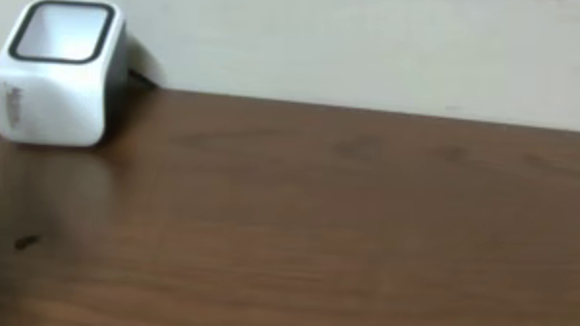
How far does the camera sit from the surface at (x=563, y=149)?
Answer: 56.7 cm
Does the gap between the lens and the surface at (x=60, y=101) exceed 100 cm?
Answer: no
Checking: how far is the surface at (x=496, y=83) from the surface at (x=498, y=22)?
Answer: 5.8 cm
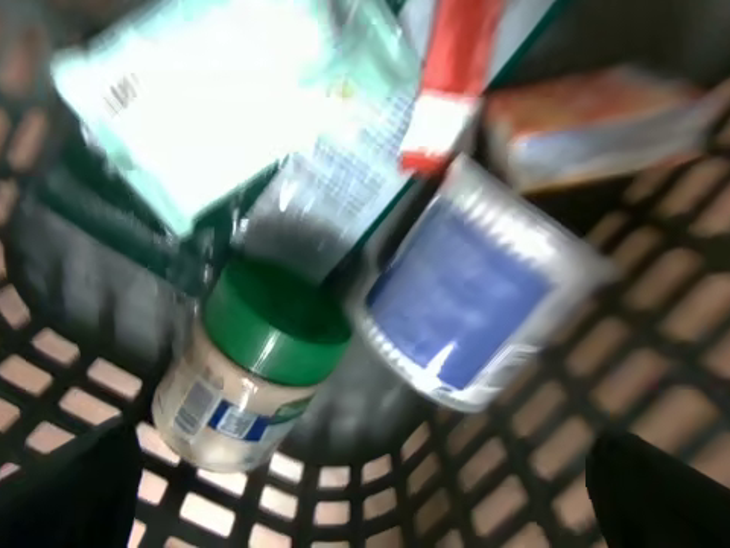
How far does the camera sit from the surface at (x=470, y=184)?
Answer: 18.9 cm
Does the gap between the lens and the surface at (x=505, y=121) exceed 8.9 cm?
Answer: yes
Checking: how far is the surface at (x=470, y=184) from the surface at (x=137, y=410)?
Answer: 19.6 cm
